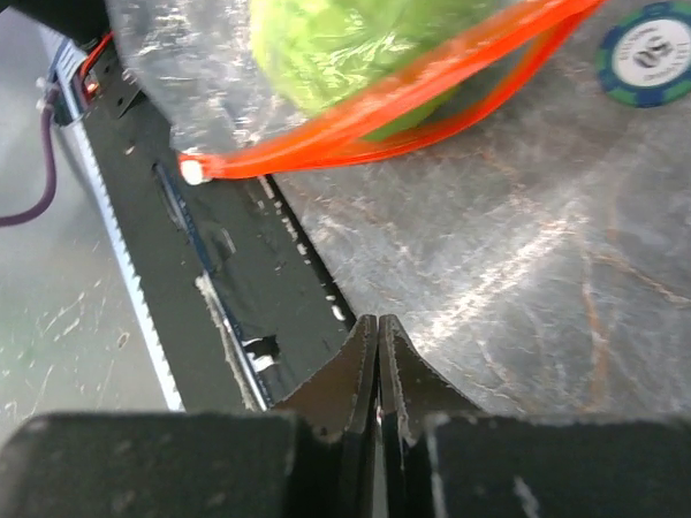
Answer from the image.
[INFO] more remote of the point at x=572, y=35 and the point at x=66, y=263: the point at x=66, y=263
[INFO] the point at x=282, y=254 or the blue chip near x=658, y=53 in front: the blue chip near x=658, y=53
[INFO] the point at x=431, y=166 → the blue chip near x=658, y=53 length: 10cm
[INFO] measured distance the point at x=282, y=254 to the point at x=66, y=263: 22cm
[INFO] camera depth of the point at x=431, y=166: 22cm
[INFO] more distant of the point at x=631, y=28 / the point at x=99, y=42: the point at x=99, y=42
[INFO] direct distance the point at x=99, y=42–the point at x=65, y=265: 17cm
